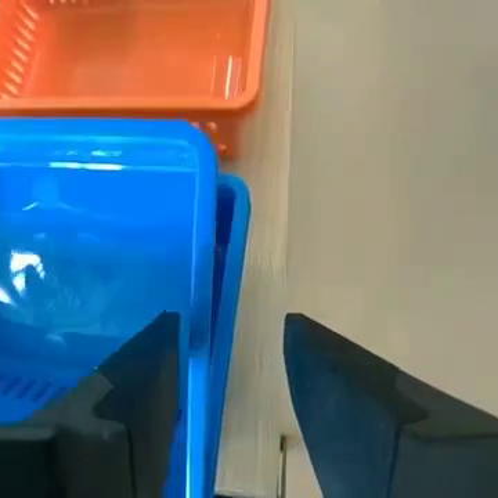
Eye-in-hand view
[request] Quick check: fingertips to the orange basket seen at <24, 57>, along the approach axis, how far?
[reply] Looks like 19.2 cm.
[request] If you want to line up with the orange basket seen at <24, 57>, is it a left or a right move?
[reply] Left, that's it.
